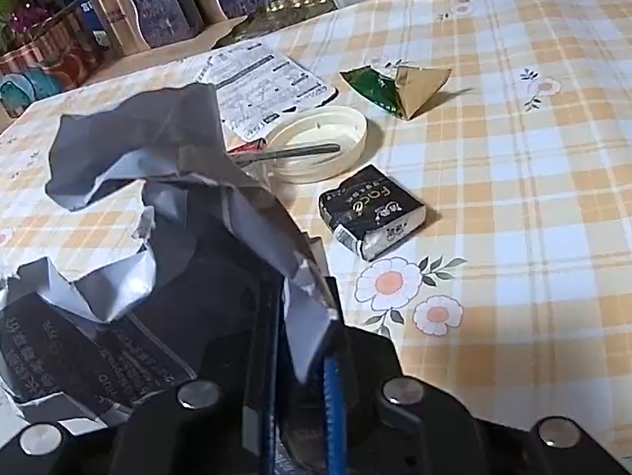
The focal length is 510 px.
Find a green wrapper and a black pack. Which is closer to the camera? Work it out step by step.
Green wrapper: at (386, 87), depth ≈ 42.0 cm
Black pack: at (372, 214), depth ≈ 30.8 cm
Comparison: 30.8 < 42.0
Closer to the camera: black pack
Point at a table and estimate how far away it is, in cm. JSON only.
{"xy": [621, 156], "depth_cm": 29.4}
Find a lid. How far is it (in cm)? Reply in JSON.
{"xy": [319, 144], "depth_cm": 42.8}
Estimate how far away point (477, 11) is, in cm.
56.0
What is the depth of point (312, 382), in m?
0.093
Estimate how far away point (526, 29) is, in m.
0.482
